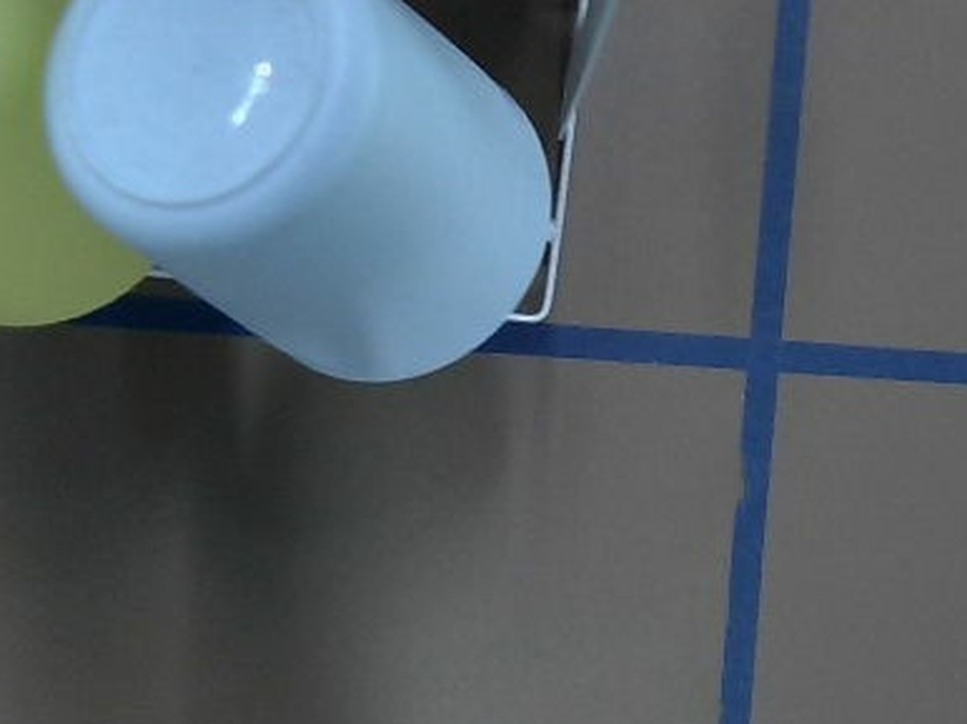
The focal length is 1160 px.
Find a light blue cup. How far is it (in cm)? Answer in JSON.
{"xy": [264, 124], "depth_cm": 17.5}
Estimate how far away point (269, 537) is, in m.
0.337
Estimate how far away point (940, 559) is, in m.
0.356
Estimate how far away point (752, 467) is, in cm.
34.9
